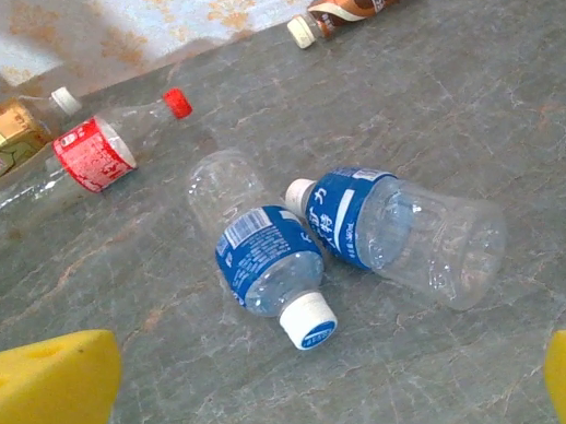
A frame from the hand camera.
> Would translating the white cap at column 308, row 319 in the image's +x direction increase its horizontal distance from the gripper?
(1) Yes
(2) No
2
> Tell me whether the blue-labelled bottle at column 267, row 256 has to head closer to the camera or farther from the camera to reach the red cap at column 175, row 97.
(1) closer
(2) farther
2
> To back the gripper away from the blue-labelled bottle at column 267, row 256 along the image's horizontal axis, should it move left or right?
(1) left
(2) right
2
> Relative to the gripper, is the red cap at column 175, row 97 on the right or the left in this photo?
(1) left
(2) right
1
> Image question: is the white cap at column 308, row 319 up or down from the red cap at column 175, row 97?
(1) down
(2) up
1
